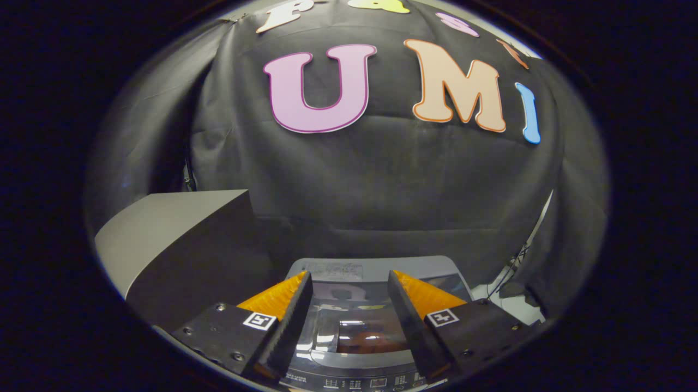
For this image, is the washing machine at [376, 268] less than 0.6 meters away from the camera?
yes
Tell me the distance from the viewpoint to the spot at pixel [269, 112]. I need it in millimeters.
Approximately 391 millimeters.
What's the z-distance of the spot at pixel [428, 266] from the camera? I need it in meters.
0.335 meters or so.
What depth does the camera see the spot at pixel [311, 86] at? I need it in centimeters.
34.6 centimeters, roughly.
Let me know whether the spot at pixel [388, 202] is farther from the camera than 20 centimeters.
yes
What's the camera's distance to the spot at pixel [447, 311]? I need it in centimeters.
Somewhere near 6.5 centimeters.
